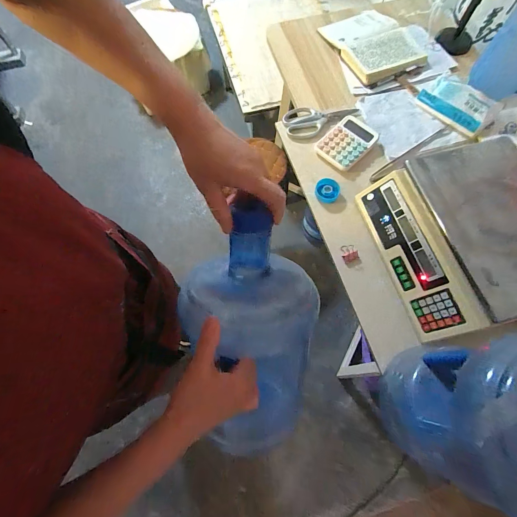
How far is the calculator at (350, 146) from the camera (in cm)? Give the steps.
Opposite edges: (365, 124), (327, 162)
True size: about 13.7 cm
Size in the image = sqrt((365 - 327)^2 + (162 - 124)^2) = 54 px
Focal length: about 280 px
Distance = focal length * true size / size in the image = 280 * 13.7 / 54 = 71.0 cm
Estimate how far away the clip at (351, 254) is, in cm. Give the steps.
Opposite edges: (344, 245), (352, 264)
True size: about 4.5 cm
Size in the image = sqrt((352 - 344)^2 + (264 - 245)^2) = 21 px
Distance = focal length * true size / size in the image = 280 * 4.5 / 21 = 60.0 cm
